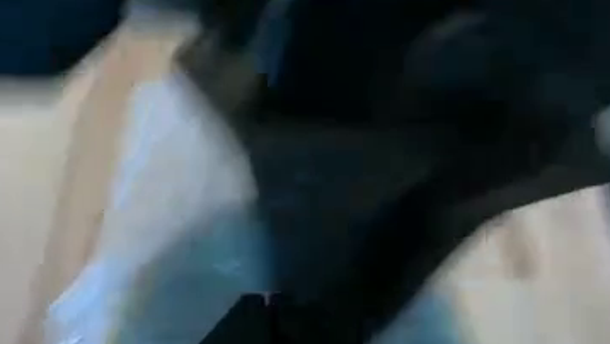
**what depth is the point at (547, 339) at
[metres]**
Depth: 0.290 m.

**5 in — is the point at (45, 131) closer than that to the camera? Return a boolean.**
false

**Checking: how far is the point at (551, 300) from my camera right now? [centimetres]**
The point at (551, 300) sits about 30.5 cm away.

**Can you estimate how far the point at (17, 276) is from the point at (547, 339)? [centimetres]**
Around 25.6 cm, point to point.

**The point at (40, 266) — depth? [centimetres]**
Estimated at 22.2 cm.

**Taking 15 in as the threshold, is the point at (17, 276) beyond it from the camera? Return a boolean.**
false

